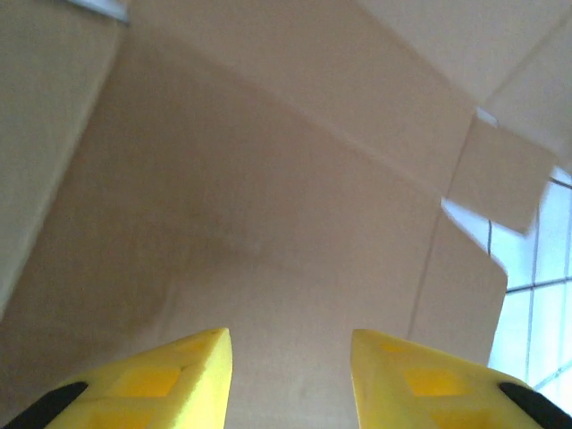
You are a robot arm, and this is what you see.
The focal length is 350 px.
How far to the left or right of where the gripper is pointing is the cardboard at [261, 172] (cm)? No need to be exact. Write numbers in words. One centimetre left
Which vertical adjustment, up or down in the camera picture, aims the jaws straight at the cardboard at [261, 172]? Up
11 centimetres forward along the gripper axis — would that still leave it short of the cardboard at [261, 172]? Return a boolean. False
